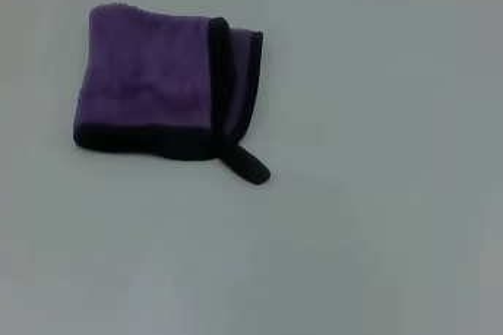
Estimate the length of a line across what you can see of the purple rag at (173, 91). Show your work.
Physical size ~ 11.1 cm
Edges: (85, 79), (253, 103)
Size in pixels = sqrt((253 - 85)**2 + (103 - 79)**2) = 170 px
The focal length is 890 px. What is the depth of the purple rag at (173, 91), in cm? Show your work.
Distance = focal length * physical size / size in pixels = 890 * 11.1 / 170 = 58.1 cm
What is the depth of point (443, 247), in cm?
53.8
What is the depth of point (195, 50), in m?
0.59
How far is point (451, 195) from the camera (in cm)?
55.8
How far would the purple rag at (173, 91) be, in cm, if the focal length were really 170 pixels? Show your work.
Distance = focal length * physical size / size in pixels = 170 * 11.1 / 170 = 11.1 cm
